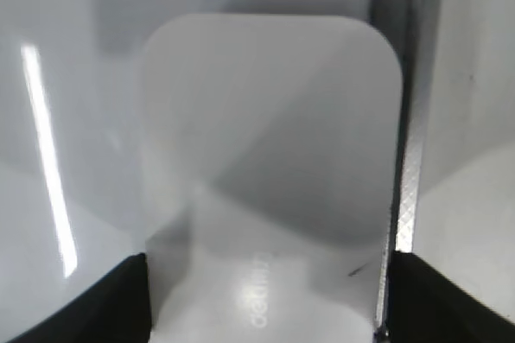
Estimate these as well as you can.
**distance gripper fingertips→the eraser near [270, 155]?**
That's about 4.1 centimetres.

